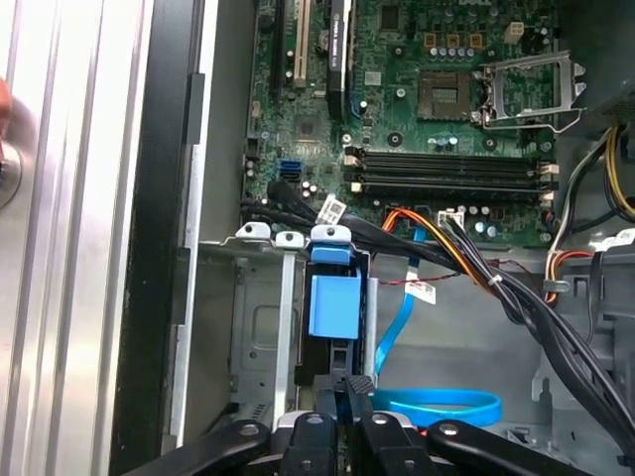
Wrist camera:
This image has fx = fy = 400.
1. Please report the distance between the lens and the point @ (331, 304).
The distance between the camera and the point @ (331, 304) comes out to 16.5 cm.
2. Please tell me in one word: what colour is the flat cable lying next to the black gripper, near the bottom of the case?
Blue
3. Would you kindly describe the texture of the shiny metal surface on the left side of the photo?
It has long, parallel ridges running along its length.
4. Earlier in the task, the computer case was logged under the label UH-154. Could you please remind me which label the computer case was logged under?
The computer case was logged under the label UH-154.
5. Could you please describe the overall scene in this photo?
The photo looks down into an open metal computer case with a green circuit board at the top and bundles of cables on the right. A black gripper reaches in from the bottom towards a part with bright blue pieces. A ridged, shiny metal surface runs along the left side.
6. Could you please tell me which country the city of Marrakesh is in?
Marrakesh is in Morocco.
